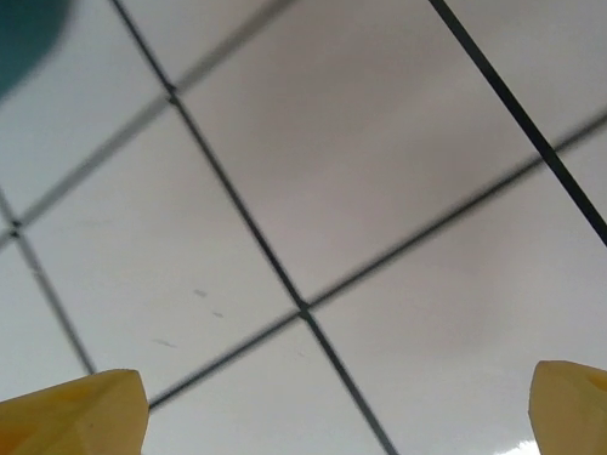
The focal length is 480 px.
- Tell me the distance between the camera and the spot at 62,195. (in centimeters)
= 21.3
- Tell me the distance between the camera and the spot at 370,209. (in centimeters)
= 16.9
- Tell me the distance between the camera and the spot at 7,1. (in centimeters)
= 17.1
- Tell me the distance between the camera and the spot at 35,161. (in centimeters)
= 21.7
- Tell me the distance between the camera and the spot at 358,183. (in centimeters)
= 17.0
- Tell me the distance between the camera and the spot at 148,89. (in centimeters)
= 19.6
